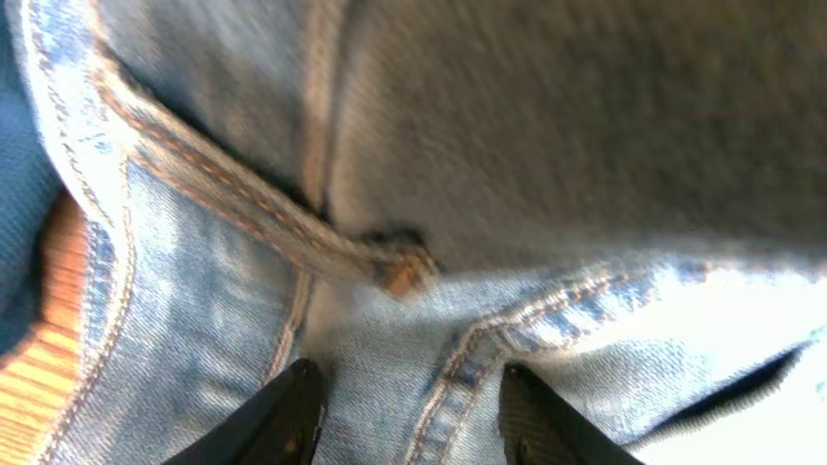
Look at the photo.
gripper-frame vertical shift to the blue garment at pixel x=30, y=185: Up by 0.039 metres.
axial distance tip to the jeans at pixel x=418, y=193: 0.015 metres.
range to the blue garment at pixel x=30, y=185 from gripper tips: 0.102 metres.
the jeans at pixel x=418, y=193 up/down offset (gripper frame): Up by 0.040 metres.
